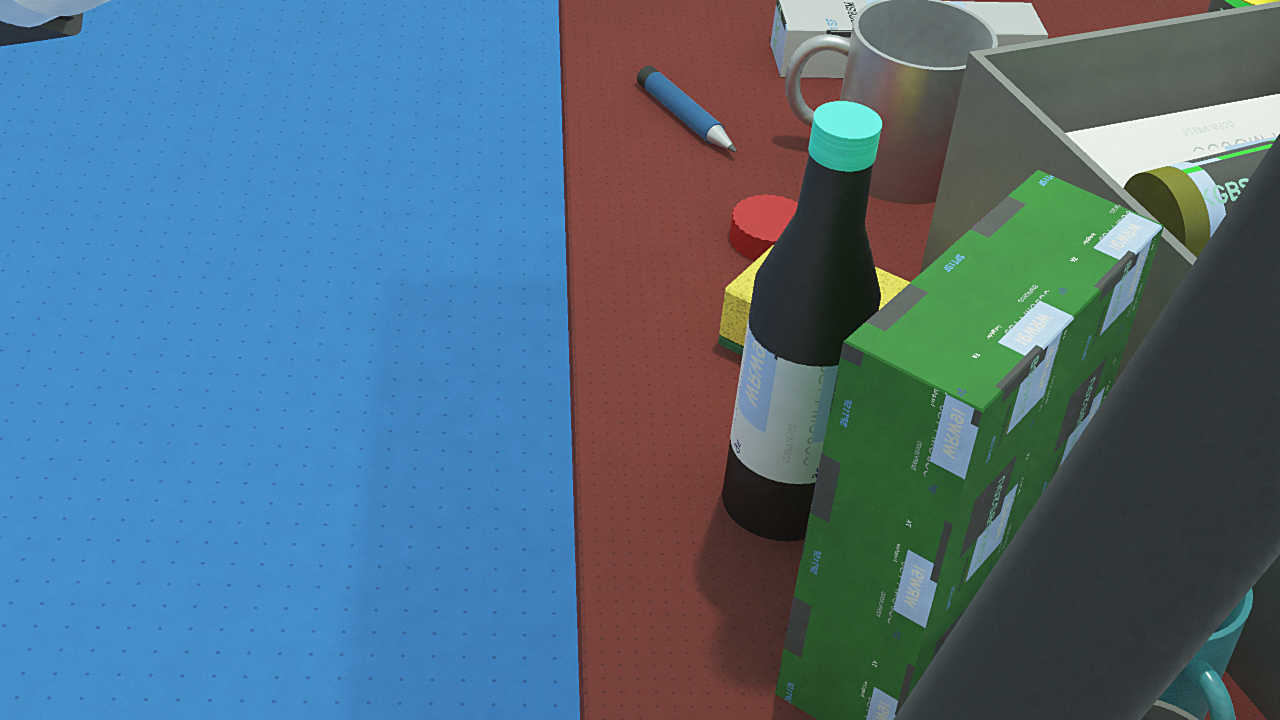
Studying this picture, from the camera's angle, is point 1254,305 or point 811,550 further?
point 811,550

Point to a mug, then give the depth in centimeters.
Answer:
(902, 86), 113.0 centimeters

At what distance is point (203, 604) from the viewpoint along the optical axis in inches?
80.85

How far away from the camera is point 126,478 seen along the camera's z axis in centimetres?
219.4

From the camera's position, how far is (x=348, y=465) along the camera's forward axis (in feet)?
7.356

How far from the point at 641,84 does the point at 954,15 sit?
0.702 feet

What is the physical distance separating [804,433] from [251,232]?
71.37 inches

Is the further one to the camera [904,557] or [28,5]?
[904,557]

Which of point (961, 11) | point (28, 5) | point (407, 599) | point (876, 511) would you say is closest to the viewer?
point (28, 5)

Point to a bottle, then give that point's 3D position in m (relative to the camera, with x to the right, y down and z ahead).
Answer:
(803, 328), at (0.075, -0.014, 0.853)

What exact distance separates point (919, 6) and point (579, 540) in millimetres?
458

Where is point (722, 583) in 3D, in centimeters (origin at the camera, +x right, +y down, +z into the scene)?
(4.0, 10.9, 91.3)

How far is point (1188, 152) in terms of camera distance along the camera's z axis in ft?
3.337

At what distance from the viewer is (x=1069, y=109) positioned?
104.5 cm

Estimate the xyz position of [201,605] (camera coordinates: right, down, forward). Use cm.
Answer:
(-48.3, 27.0, 205.2)

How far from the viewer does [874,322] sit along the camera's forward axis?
0.738m

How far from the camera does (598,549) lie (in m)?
0.924

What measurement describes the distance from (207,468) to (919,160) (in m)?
1.288

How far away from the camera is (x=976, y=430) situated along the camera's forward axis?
2.322 ft
